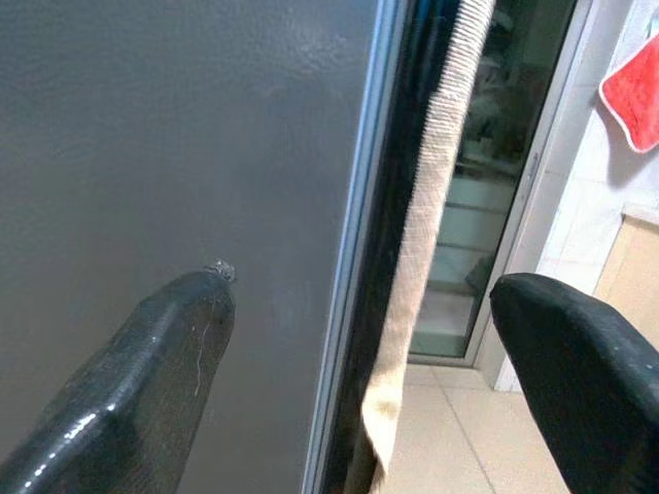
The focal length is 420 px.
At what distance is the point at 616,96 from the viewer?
1031mm

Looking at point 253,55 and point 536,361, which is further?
point 253,55

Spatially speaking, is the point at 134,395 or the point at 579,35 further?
the point at 579,35

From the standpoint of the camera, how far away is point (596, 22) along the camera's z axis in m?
1.063

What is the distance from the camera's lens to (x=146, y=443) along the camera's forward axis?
0.061 meters

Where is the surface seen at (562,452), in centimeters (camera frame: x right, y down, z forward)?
(4.1, 3.7, 7.4)

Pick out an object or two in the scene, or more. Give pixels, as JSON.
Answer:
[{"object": "beige woven cloth", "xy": [432, 207]}]

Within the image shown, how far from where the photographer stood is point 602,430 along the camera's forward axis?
63mm

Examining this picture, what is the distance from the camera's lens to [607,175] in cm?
114.8

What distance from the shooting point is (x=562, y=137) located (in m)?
1.155

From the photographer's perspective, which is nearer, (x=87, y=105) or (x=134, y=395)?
(x=134, y=395)

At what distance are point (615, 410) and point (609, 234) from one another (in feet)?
4.552

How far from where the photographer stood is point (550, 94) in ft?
3.779

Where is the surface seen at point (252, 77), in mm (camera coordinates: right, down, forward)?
(-25, -52, 123)

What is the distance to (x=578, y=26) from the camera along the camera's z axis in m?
1.084

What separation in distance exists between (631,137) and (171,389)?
128.0 cm

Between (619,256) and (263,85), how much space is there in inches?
54.27
